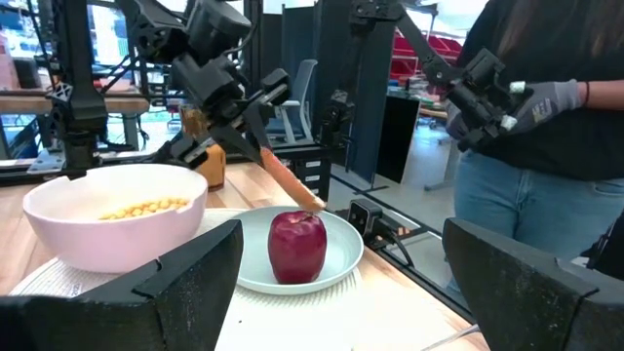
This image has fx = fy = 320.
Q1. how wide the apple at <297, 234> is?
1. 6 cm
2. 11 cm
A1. 1. 6 cm

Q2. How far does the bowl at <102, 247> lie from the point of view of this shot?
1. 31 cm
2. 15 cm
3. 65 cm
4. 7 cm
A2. 1. 31 cm

